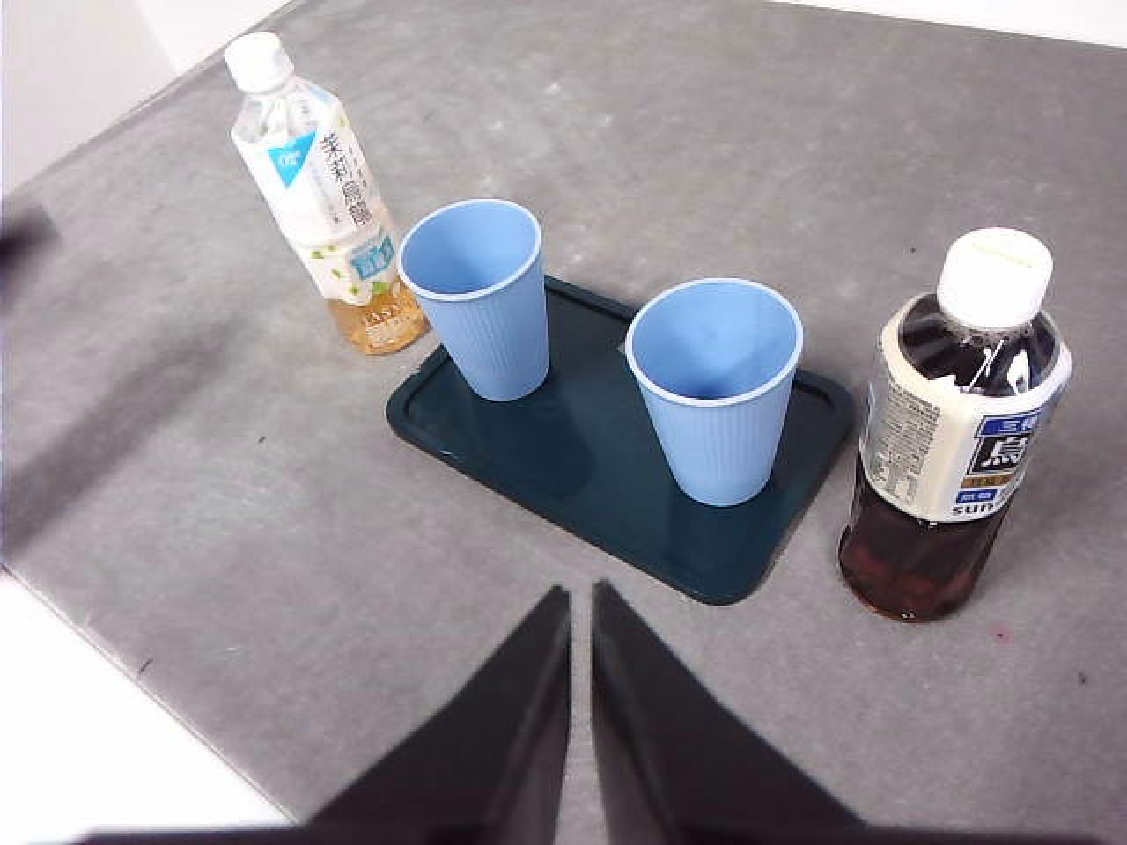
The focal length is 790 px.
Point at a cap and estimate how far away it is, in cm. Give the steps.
Position in the image: (995, 273)
Opposite edges: (979, 327), (1009, 230)
Apparent size = sqrt((1009 - 979)^2 + (327 - 230)^2) = 102 px
True size ≈ 3.2 cm
Distance = focal length * true size / apparent size = 790 * 3.2 / 102 = 24.8 cm
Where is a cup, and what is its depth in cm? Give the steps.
Position in the image: (714, 347)
Opposite edges: (680, 485), (729, 279)
Apparent size = sqrt((729 - 680)^2 + (485 - 279)^2) = 212 px
True size ≈ 11.3 cm
Distance = focal length * true size / apparent size = 790 * 11.3 / 212 = 42.1 cm
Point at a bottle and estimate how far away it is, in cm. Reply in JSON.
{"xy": [969, 382], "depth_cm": 26.4}
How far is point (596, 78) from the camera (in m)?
0.728
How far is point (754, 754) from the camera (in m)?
0.076
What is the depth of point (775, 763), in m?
0.075
